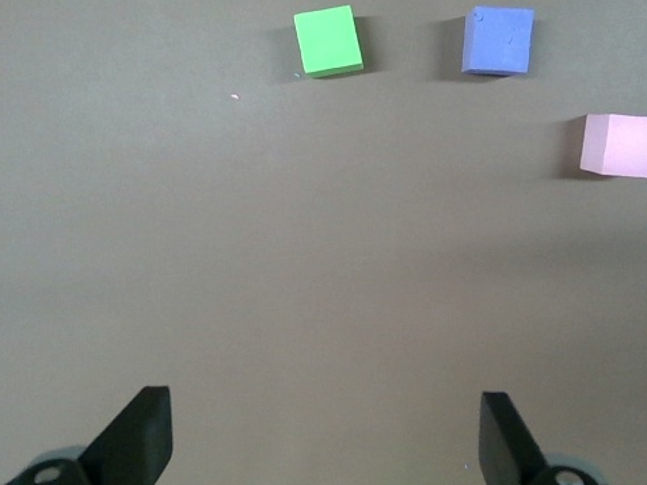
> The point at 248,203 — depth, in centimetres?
63.8 centimetres.
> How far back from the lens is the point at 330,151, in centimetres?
61.4 centimetres.
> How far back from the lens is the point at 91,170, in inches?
25.5 inches.
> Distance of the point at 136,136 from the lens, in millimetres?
632 millimetres.
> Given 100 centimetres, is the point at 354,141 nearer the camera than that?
Yep.
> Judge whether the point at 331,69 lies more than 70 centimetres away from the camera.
Nope.
